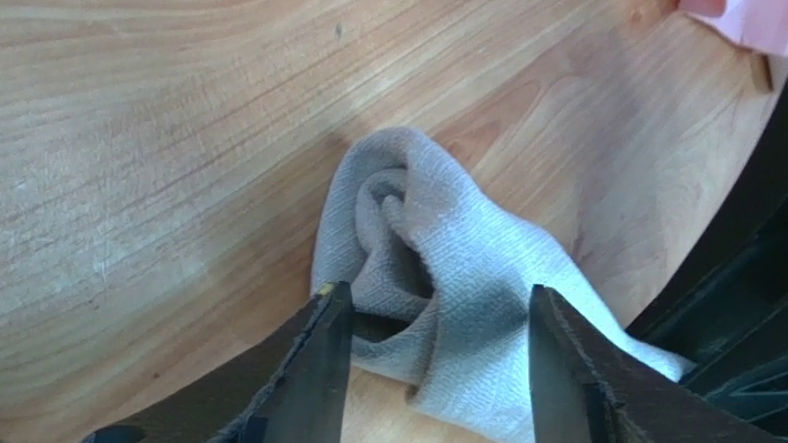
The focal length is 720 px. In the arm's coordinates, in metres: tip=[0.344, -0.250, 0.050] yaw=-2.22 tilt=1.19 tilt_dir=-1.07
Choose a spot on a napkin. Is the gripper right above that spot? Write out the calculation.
Napkin: pixel (441, 261)
Spot straight below the gripper: (439, 308)
Error right in the image ≈ -0.002 m
Error up in the image ≈ 0.010 m
Image right, in the arm's axes = (cos(yaw), sin(yaw)) = (cos(-2.22), sin(-2.22)) = (-0.605, -0.797)
Image up, in the arm's axes = (-sin(yaw), cos(yaw)) = (0.797, -0.605)
Move = error right · image right + error up · image up = -0.002 · (-0.605, -0.797) + 0.010 · (0.797, -0.605) = (0.009, -0.004) m
New position = tip + move = (0.344, -0.250) + (0.009, -0.004) = (0.353, -0.254) m
Distance to move = √(0.009² + (-0.004)²) = 0.010 m
Lined up (within 0.02 m)? 0.010 < 0.02, so yes
